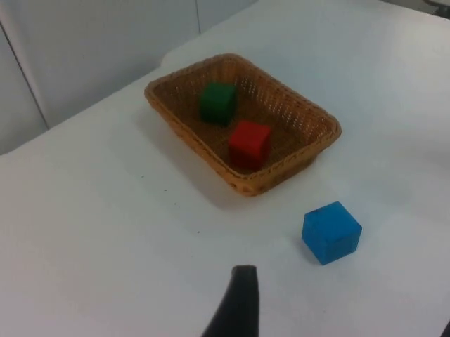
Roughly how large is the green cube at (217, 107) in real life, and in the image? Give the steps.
Actual span: about 6.6 cm
Opposite edges: (215, 123), (221, 83)
Span in the image = sqrt((221 - 215)^2 + (123 - 83)^2) = 40 px
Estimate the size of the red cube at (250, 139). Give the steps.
Actual span: about 6.8 cm
Opposite edges: (244, 167), (254, 123)
Span in the image = sqrt((254 - 244)^2 + (167 - 123)^2) = 45 px
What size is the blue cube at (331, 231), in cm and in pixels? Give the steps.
Actual span: about 6.9 cm
Opposite edges: (306, 243), (356, 221)
Span in the image = sqrt((356 - 306)^2 + (243 - 221)^2) = 55 px
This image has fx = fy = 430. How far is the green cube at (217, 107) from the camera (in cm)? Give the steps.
Distance from the camera = focal length * actual span / span in the image = 430 * 6.6 / 40 = 71.0 cm
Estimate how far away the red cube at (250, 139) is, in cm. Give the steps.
Distance from the camera = focal length * actual span / span in the image = 430 * 6.8 / 45 = 65.0 cm
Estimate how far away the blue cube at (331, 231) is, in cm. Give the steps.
Distance from the camera = focal length * actual span / span in the image = 430 * 6.9 / 55 = 53.9 cm
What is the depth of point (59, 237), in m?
0.587
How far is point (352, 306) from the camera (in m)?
0.496
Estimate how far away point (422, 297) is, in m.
0.500
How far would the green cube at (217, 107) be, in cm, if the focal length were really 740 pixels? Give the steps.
Distance from the camera = focal length * actual span / span in the image = 740 * 6.6 / 40 = 122.1 cm
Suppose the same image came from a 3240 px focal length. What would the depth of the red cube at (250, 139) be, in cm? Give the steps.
Distance from the camera = focal length * actual span / span in the image = 3240 * 6.8 / 45 = 489.6 cm
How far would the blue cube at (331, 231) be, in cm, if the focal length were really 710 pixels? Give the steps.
Distance from the camera = focal length * actual span / span in the image = 710 * 6.9 / 55 = 89.1 cm
